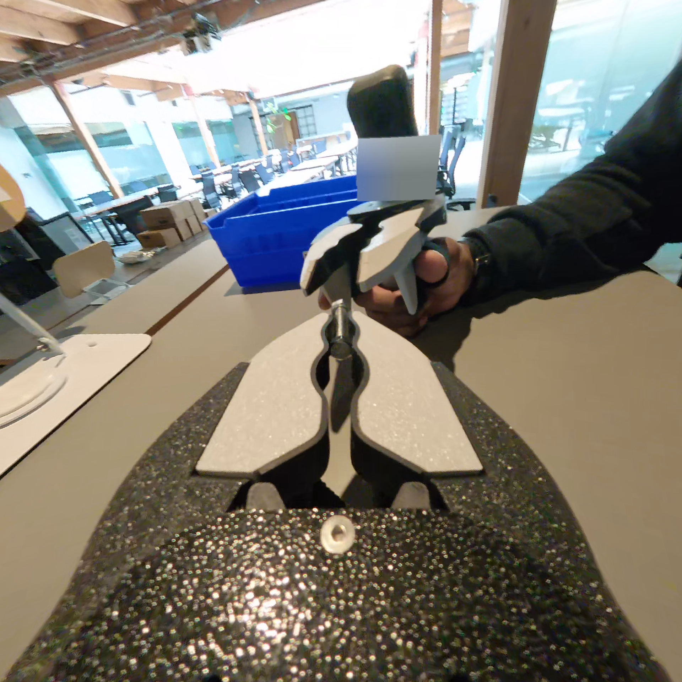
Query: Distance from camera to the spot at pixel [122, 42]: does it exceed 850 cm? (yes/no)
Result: No.
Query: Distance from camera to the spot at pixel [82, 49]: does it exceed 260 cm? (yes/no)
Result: Yes.
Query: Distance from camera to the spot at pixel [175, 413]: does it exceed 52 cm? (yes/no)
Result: No.
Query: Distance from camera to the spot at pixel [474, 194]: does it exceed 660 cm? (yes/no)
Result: No.
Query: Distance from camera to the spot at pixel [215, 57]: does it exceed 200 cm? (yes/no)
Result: Yes.
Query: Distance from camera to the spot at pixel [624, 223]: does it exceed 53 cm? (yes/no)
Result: No.
